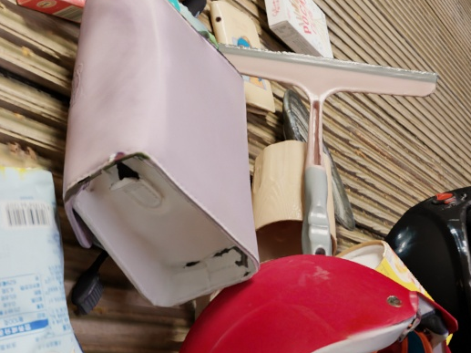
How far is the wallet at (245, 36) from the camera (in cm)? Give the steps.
Edges: (222, 0), (265, 114)
Physical span ~ 13.0 cm
Span in the image = sqrt((265 - 222)**2 + (114 - 0)**2) = 122 px
Focal length ~ 840 px
Distance = focal length * physical span / span in the image = 840 * 13.0 / 122 = 89.5 cm
